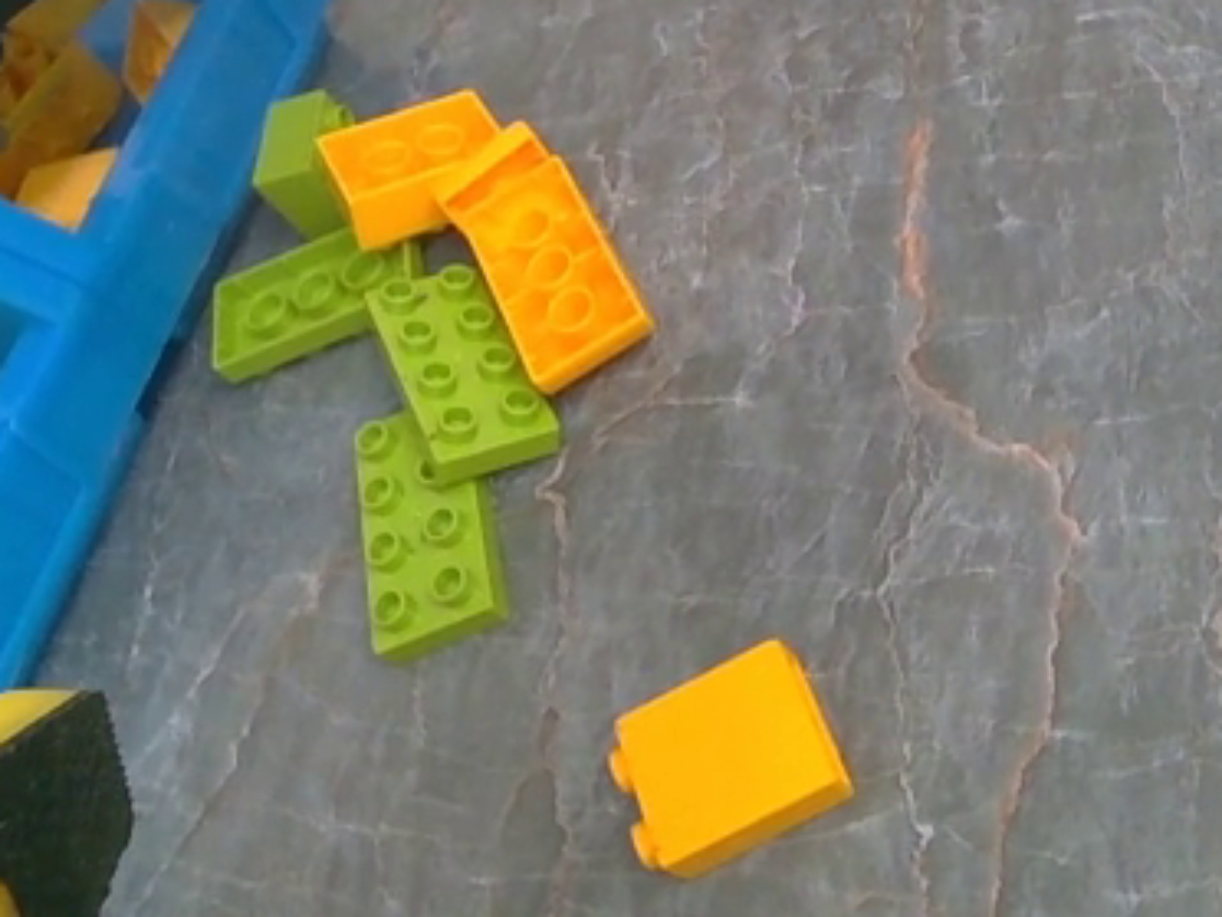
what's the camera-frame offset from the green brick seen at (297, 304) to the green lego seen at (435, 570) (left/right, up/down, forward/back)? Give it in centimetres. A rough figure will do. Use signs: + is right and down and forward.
+5, +6, -7
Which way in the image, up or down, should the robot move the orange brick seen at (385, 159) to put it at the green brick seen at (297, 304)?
down
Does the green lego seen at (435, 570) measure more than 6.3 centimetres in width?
no
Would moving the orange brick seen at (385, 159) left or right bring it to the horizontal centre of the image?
right
